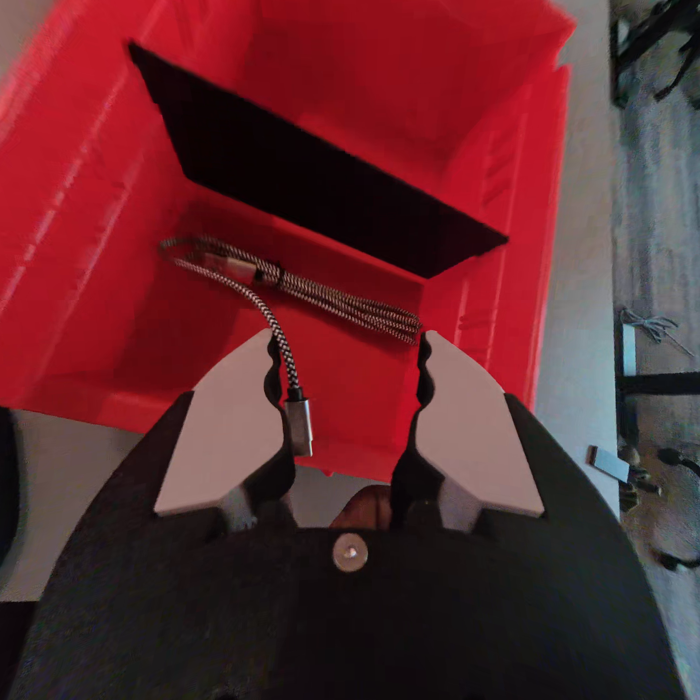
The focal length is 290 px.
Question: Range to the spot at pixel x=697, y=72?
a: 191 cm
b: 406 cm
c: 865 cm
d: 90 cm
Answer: a

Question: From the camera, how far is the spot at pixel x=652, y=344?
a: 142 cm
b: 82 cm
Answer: a

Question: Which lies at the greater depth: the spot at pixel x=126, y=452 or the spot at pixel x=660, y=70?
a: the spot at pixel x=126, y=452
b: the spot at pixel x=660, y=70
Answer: b

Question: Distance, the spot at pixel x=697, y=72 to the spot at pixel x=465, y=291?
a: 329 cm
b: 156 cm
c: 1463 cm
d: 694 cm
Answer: a

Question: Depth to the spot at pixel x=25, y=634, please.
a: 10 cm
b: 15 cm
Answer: b

